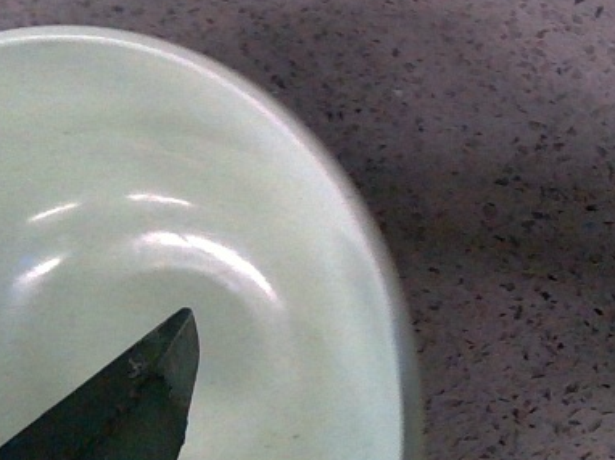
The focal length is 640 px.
Q: Is the fingertip distance to the green bowl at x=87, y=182 shorter than 3.5 centimetres?
a) No
b) Yes
A: a) No
